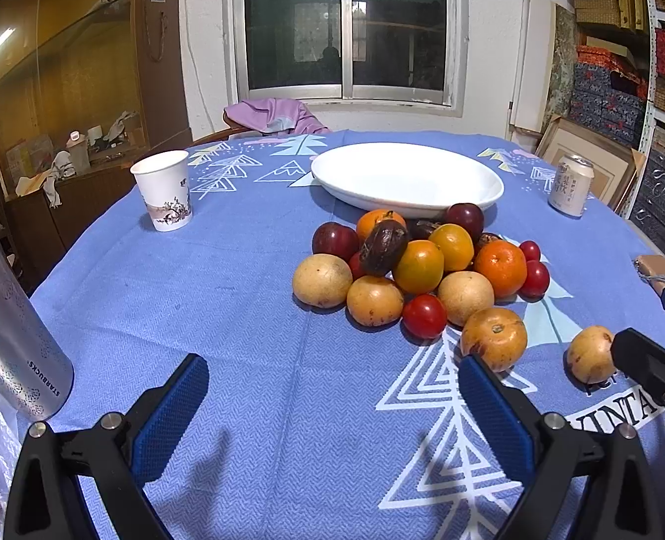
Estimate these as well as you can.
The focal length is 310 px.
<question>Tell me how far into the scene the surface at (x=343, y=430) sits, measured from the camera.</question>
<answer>Roughly 152 mm.</answer>
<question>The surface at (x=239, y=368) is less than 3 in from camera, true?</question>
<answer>no</answer>
